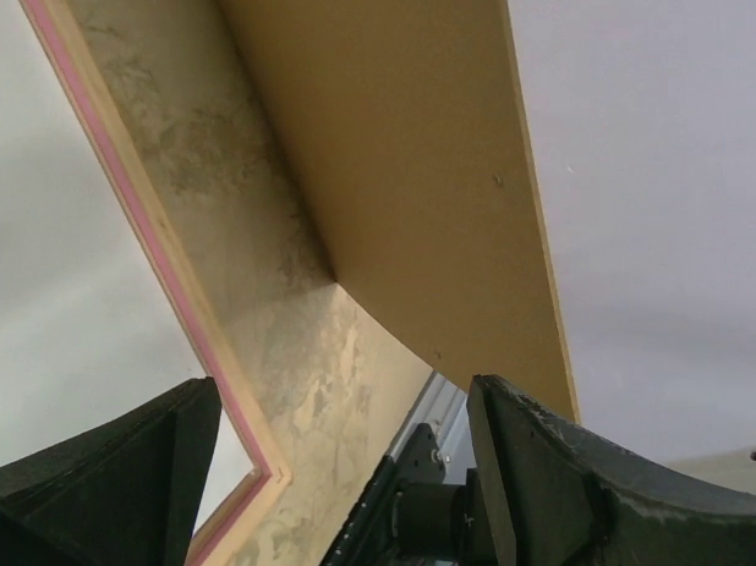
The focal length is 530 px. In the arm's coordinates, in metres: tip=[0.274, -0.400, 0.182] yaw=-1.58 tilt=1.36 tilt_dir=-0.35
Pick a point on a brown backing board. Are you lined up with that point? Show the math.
Brown backing board: pixel (384, 73)
Where the gripper would land, going straight down: (34, 421)
Offset right in the picture ≈ 0.023 m
Offset up in the picture ≈ 0.129 m
Picture right, in the arm's axes = (cos(yaw), sin(yaw)) = (cos(-1.58), sin(-1.58)) = (-0.009, -1.000)
Picture up, in the arm's axes = (-sin(yaw), cos(yaw)) = (1.000, -0.009)
Move = offset right · picture right + offset up · picture up = 0.023 · (-0.009, -1.000) + 0.129 · (1.000, -0.009) = (0.129, -0.024) m
Goal = tip + move = (0.274, -0.400) + (0.129, -0.024) = (0.403, -0.424) m
Length of the move = √(0.129² + (-0.024)²) = 0.131 m
Lined up (within 0.02 m)? 0.131 ≥ 0.02, so no
